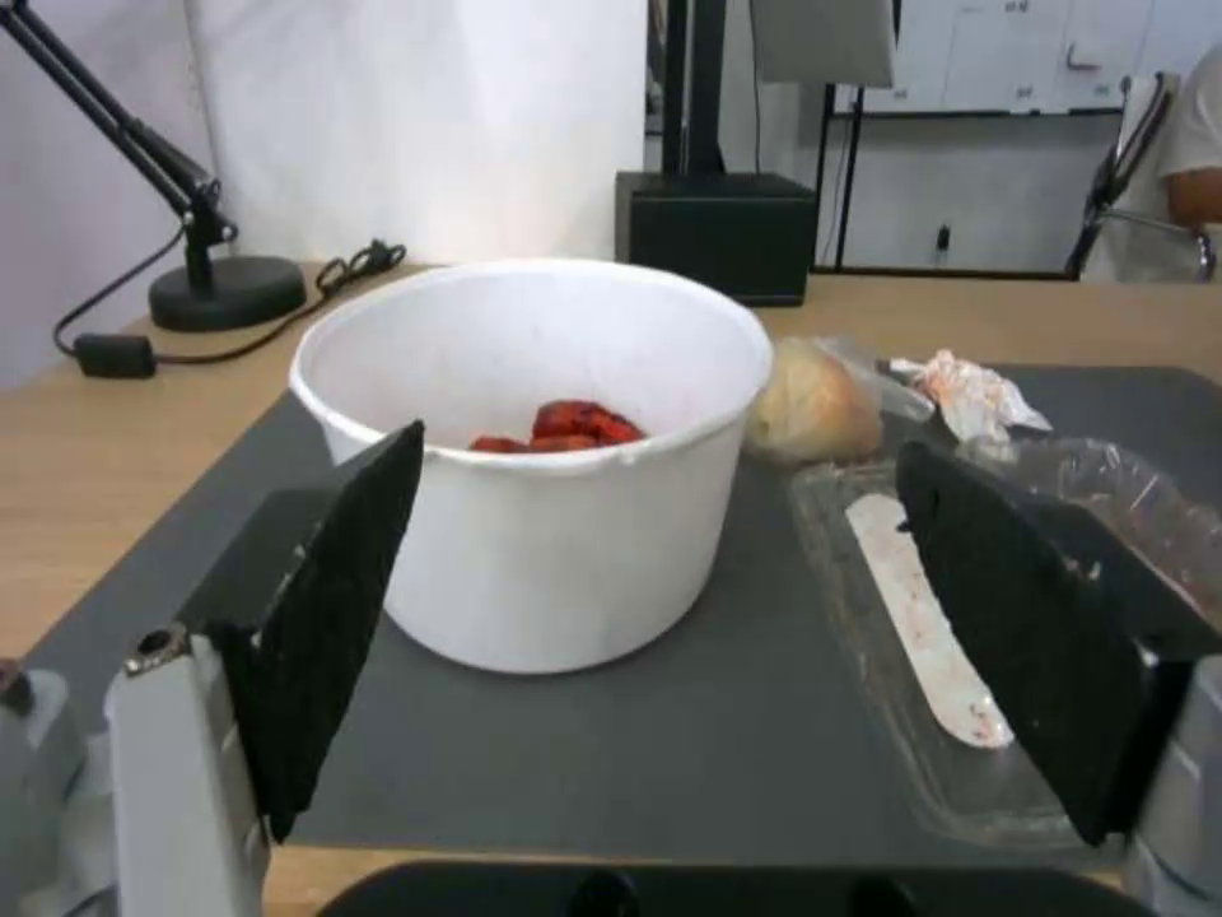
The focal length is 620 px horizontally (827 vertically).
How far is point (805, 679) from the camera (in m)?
0.279
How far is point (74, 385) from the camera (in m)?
0.496
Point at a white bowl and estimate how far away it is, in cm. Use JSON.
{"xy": [541, 562], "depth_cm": 24.0}
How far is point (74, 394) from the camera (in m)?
0.484
